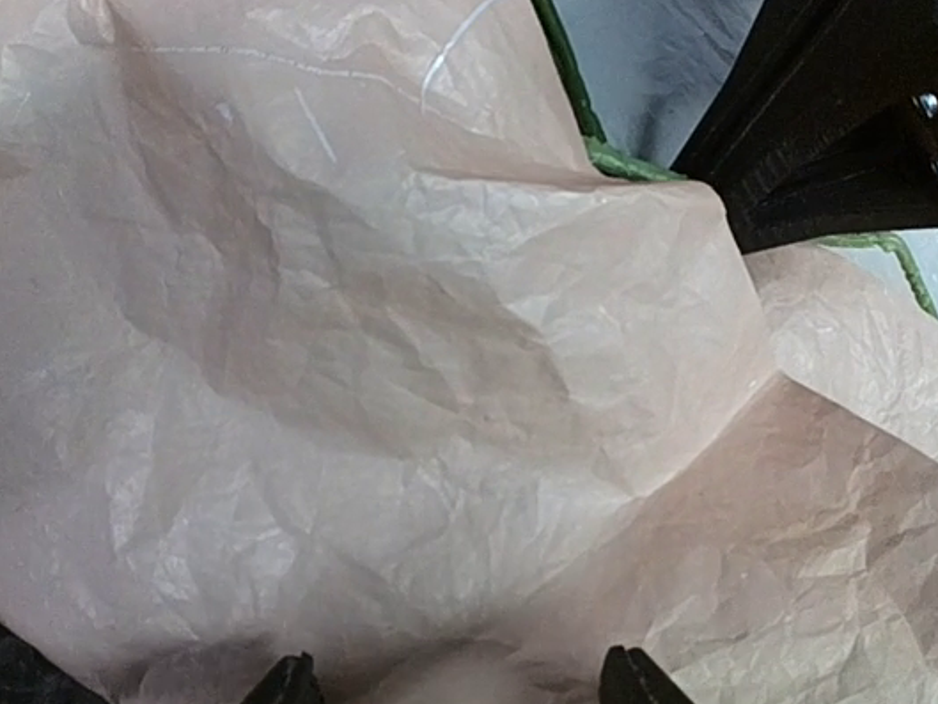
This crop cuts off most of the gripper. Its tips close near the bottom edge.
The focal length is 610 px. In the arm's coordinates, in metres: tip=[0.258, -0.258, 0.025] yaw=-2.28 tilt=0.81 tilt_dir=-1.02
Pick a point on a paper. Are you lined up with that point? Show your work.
Paper: at (297, 353)
Going straight down, the gripper lands at: (456, 678)
Gap right in the image ≈ -0.029 m
Gap up in the image ≈ 0.054 m
Image right, in the arm's axes = (cos(yaw), sin(yaw)) = (cos(-2.28), sin(-2.28)) = (-0.651, -0.759)
Image up, in the arm's axes = (-sin(yaw), cos(yaw)) = (0.759, -0.651)
Move = gap right × image right + gap up × image up = -0.029 × (-0.651, -0.759) + 0.054 × (0.759, -0.651) = (0.060, -0.013) m
New position = tip + move = (0.258, -0.258) + (0.060, -0.013) = (0.318, -0.271) m
Length of the move = √(0.060² + (-0.013)²) = 0.061 m
Lined up (within 0.02 m)? 0.061 ≥ 0.02, so no
